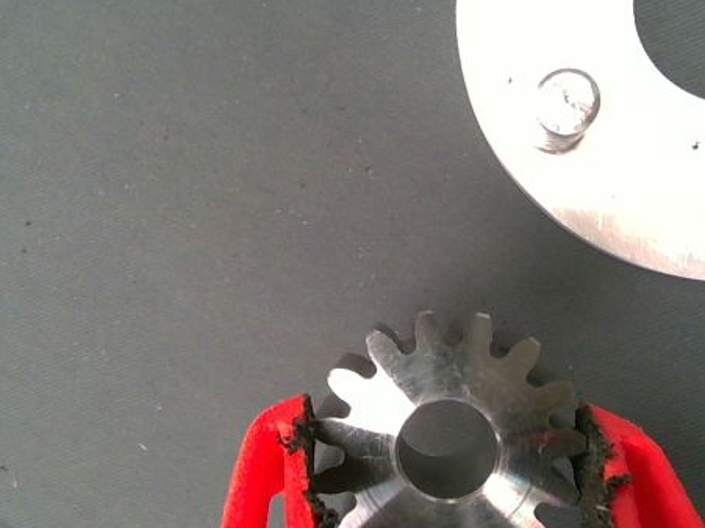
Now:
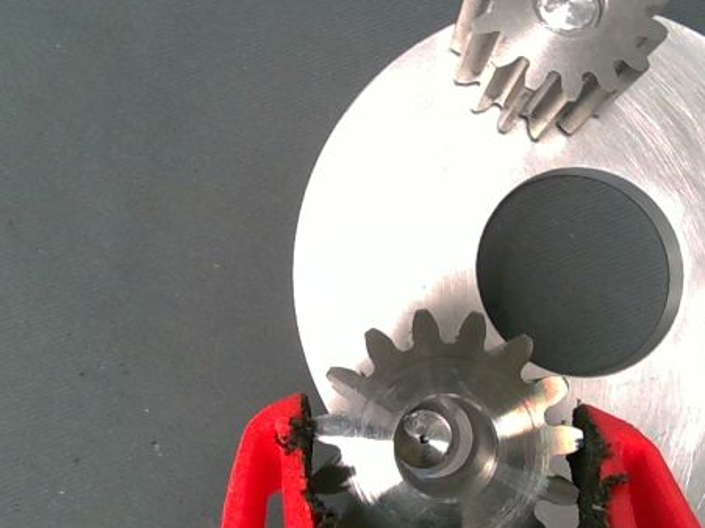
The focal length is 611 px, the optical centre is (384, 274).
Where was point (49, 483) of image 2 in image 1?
[255, 198]
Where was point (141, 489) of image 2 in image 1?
[331, 202]
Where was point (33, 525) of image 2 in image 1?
[245, 232]
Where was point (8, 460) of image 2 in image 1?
[222, 179]
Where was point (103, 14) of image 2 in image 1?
out of view
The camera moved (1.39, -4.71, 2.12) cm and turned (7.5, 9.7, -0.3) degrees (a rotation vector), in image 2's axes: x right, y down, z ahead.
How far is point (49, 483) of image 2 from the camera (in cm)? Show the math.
In image 1: (255, 198)
Lens distortion: small
With the camera's turn undone = (255, 198) rotated by (-7.5, -9.7, 0.3) degrees = (143, 276)
Disparity in y = 276 − 483 = -207 px
Pixels from centre = 276 − 274 = 2 px
Depth = (focal length × move down − pixels from centre × move ahead) / disparity = (611 × (-4.71) − 2 × 2.12) / (-207) = (-2877.81 − 4.24) / (-207) = -2882.05 / (-207) = 13.9 cm
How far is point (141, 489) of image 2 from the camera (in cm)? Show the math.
In image 1: (331, 202)
Lens distortion: small
With the camera's turn undone = (331, 202) rotated by (-7.5, -9.7, 0.3) degrees = (225, 281)
Disparity in y = 281 − 489 = -208 px
Pixels from centre = 281 − 274 = 7 px
Depth = (focal length × move down − pixels from centre × move ahead) / disparity = (611 × (-4.71) − 7 × 2.12) / (-208) = (-2877.81 − 14.84) / (-208) = -2892.65 / (-208) = 13.9 cm
